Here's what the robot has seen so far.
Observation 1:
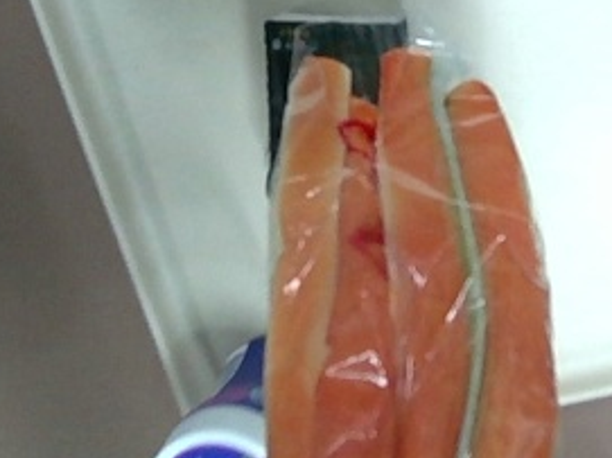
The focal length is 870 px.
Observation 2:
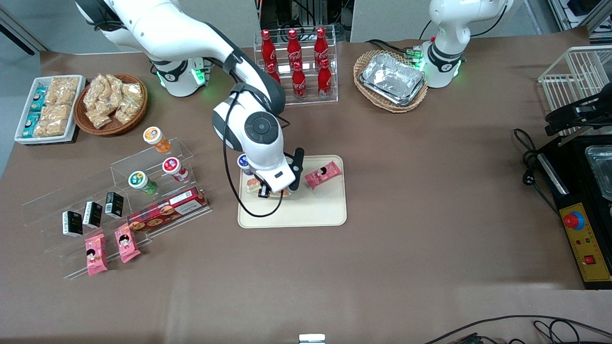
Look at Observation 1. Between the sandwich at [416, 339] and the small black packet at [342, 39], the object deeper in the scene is the small black packet.
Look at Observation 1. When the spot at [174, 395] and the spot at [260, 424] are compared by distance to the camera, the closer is the spot at [260, 424].
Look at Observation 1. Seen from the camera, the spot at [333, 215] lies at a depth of 13.2 cm.
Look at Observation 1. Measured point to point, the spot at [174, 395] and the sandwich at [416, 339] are 31.7 cm apart.
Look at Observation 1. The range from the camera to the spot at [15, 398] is 44.9 cm.
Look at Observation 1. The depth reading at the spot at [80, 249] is 41.5 cm.
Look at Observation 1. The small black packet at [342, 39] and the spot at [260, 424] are 14.4 cm apart.
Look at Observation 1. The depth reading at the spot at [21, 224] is 41.8 cm.
